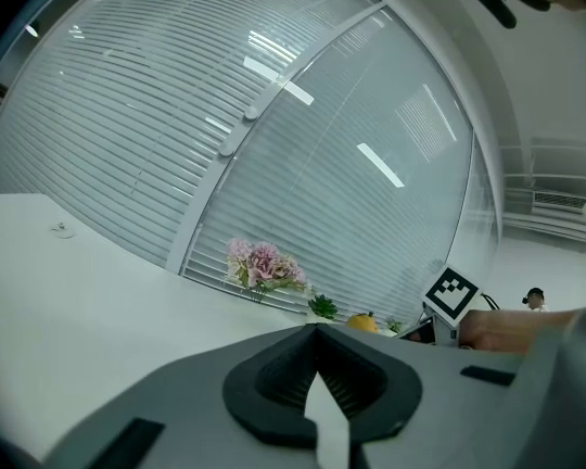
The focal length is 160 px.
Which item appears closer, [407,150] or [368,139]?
[368,139]

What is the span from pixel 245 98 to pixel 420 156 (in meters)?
0.677

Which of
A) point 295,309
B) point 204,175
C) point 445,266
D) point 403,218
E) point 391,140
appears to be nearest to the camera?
point 445,266

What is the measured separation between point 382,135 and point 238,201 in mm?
508

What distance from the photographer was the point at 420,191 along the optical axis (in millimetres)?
554

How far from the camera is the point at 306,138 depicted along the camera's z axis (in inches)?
15.32

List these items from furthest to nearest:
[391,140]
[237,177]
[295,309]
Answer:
[391,140] → [295,309] → [237,177]

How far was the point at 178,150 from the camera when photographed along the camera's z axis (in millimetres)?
297

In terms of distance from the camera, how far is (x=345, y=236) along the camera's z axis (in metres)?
0.465

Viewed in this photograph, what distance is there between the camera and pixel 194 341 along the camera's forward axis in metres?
0.182

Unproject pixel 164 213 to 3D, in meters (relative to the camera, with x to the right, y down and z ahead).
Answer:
(-0.269, -0.045, 0.303)

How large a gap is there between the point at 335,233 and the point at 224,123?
391mm

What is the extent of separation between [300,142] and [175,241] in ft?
1.197

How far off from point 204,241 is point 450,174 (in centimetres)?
113.6

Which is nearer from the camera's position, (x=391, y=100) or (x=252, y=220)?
(x=252, y=220)

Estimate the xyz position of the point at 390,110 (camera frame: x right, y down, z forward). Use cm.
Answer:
(34.2, -46.6, 45.9)

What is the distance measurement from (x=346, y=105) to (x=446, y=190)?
68.6cm

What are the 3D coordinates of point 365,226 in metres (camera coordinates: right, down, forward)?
(0.225, -0.027, 0.483)

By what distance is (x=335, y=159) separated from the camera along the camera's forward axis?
42.2 centimetres

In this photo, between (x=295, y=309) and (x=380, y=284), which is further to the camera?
(x=380, y=284)

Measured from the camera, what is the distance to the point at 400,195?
1.705ft

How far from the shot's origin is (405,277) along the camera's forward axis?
59.1cm

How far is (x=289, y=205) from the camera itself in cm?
40.1
